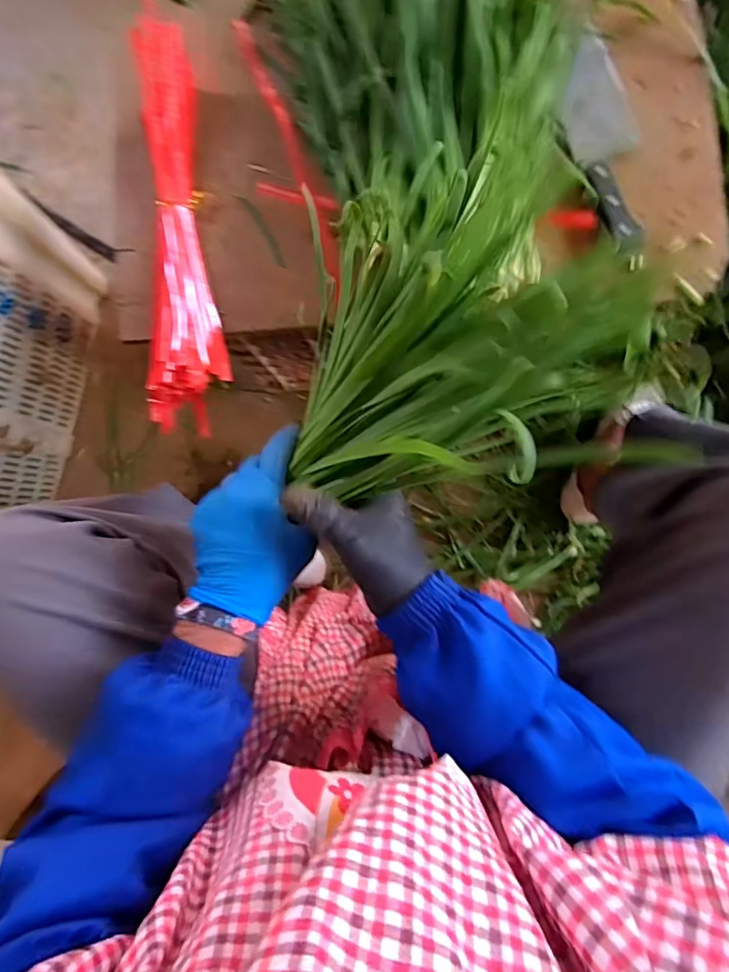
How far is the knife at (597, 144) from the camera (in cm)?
48.2
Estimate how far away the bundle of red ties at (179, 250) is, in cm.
49.9
